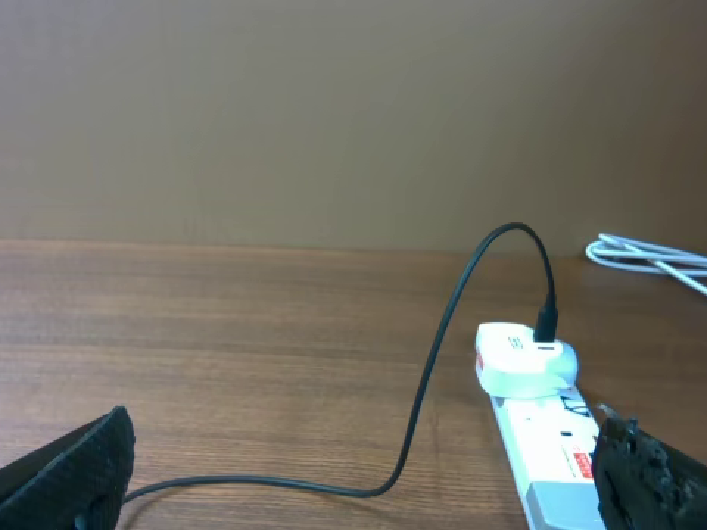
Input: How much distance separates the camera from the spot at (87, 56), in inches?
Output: 21.6
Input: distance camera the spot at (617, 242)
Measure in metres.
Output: 0.617
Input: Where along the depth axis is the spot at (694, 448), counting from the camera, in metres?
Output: 0.337
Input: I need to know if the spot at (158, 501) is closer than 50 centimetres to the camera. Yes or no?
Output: yes
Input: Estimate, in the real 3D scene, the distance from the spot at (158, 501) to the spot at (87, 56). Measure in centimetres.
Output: 49.6
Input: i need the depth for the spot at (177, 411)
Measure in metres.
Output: 0.361
